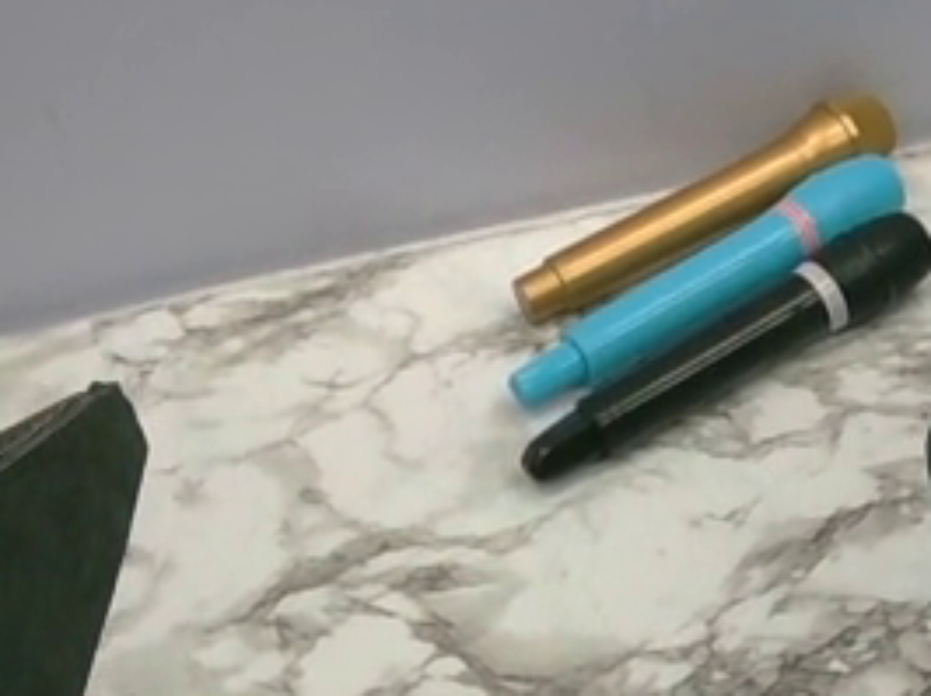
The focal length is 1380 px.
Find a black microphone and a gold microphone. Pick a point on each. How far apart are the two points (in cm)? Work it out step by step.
Black microphone: at (859, 278), depth ≈ 67.6 cm
Gold microphone: at (603, 264), depth ≈ 70.9 cm
Difference in the image plane ≈ 12.6 cm
Depth difference = 70.9 - 67.6 = 3.3 cm
Distance = √(difference in the image plane² + depth difference²) = √(12.6² + 3.3²) = 13.0 cm
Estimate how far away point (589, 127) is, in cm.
75.3
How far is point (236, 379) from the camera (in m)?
0.712
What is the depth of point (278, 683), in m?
0.580
